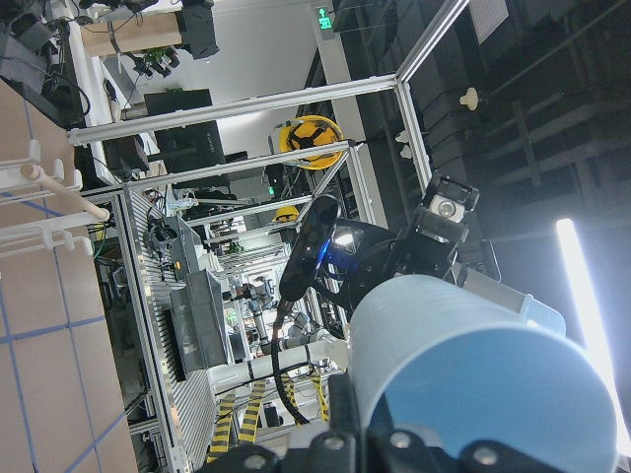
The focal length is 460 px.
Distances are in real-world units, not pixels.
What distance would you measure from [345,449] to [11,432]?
2.341 feet

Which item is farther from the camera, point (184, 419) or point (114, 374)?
point (184, 419)

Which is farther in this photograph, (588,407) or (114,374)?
(114,374)

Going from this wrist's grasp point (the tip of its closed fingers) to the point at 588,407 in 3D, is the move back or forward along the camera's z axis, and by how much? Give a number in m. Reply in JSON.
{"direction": "back", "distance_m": 0.022}

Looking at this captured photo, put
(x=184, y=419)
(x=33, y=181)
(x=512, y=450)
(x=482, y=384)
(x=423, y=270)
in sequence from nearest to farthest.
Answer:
(x=512, y=450) → (x=482, y=384) → (x=423, y=270) → (x=33, y=181) → (x=184, y=419)

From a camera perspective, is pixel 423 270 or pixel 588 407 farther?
pixel 423 270

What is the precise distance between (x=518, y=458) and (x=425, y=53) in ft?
3.808

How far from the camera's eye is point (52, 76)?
1.103 m

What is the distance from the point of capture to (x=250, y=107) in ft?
4.056

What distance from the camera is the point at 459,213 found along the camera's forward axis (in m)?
0.237

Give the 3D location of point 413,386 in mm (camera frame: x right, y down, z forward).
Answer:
(40, 63, 193)

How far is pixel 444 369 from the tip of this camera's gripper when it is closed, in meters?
0.048

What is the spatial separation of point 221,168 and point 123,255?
49.6 cm

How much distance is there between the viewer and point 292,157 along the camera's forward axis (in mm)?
1824

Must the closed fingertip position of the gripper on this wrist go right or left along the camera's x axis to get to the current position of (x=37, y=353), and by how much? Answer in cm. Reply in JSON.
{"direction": "left", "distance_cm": 48.1}

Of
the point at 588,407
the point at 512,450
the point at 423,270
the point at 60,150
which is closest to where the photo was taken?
the point at 512,450

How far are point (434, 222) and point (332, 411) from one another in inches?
5.44

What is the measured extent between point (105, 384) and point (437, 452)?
1103mm

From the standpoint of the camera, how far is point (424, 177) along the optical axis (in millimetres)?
1266

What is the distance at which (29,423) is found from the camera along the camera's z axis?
683mm

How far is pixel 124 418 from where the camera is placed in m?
1.119

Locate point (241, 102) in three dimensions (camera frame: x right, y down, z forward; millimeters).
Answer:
(-208, -365, 1231)

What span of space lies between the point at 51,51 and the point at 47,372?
77.0 centimetres

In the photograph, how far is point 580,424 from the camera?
14.1 centimetres

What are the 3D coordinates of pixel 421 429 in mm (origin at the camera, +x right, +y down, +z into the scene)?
(39, 73, 174)

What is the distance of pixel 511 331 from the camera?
0.160 meters

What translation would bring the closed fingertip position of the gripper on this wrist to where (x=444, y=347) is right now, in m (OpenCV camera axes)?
(0.039, -0.013, 0.027)
